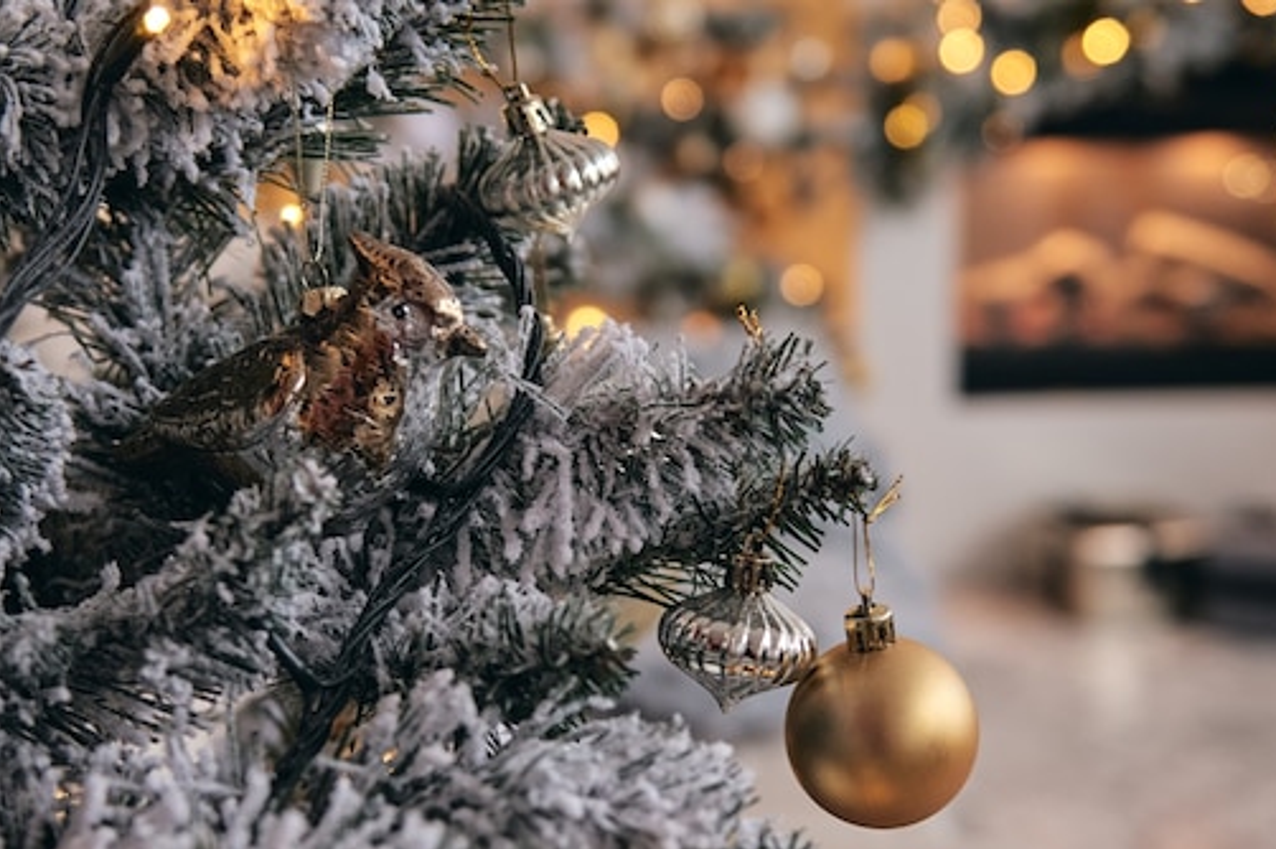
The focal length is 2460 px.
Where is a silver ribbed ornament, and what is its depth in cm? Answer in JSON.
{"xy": [738, 636], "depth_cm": 74.8}
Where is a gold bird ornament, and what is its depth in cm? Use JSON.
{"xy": [316, 372], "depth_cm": 72.9}
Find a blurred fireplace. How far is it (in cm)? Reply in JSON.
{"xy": [1142, 265], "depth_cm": 428.7}
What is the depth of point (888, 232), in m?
4.13
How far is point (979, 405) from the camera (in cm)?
429.4
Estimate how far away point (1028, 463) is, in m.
4.32
